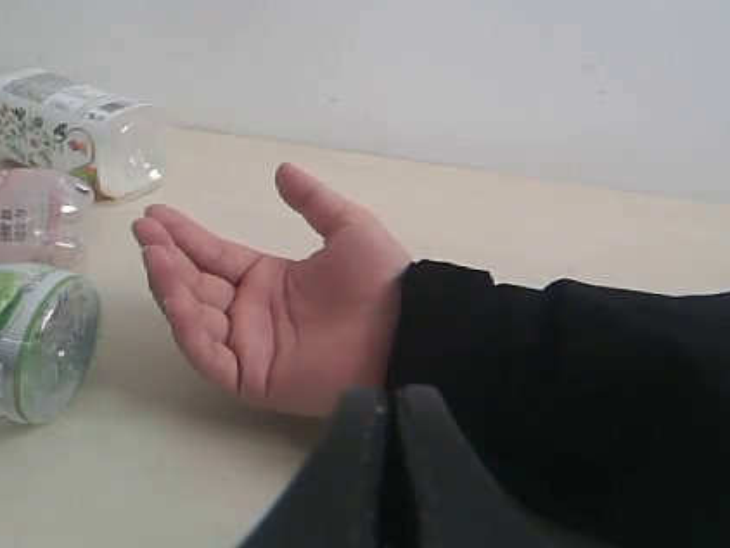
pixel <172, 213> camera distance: 0.385m
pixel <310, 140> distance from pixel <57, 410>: 0.380m
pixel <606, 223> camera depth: 0.635m
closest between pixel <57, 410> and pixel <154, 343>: pixel <57, 410>
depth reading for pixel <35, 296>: 0.346m
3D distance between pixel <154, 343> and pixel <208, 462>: 0.093m
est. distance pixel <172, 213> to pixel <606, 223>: 0.366m
